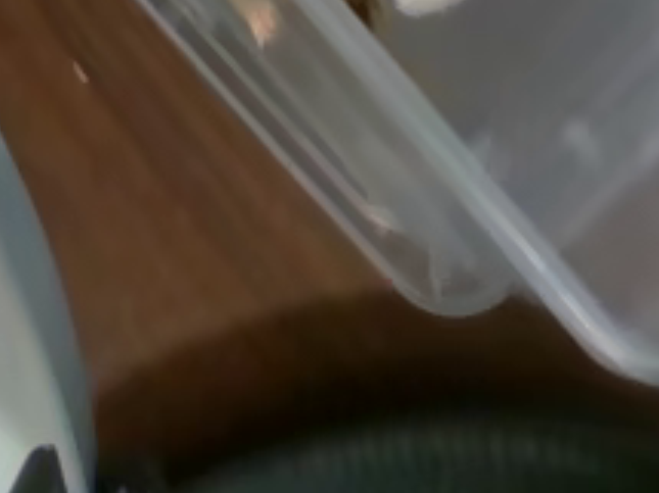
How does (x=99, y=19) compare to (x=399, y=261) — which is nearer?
(x=99, y=19)

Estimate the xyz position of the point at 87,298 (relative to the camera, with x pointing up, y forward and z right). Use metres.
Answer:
(-0.015, 0.266, -0.066)

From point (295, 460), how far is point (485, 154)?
10.1 cm

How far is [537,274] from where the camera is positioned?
0.191 meters

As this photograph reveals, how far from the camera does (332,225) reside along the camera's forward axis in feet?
0.944

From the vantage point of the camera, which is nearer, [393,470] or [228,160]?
[228,160]

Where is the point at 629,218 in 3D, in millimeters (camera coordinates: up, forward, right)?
(9, 302, 81)

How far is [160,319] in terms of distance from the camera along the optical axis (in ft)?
0.900

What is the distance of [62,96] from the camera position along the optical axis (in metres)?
0.256

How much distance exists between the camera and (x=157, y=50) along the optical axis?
0.865 feet

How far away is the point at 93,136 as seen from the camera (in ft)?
0.856

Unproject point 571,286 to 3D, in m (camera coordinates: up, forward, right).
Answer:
(-0.007, 0.193, 0.042)

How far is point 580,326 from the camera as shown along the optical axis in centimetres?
19.5

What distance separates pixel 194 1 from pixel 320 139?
0.051 m

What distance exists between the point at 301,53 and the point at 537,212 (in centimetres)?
8.7

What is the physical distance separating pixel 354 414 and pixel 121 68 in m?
0.118

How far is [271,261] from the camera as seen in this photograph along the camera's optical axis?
283 millimetres

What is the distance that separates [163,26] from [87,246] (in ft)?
0.208

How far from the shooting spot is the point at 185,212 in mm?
273

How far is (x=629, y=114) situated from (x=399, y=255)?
8.0 centimetres
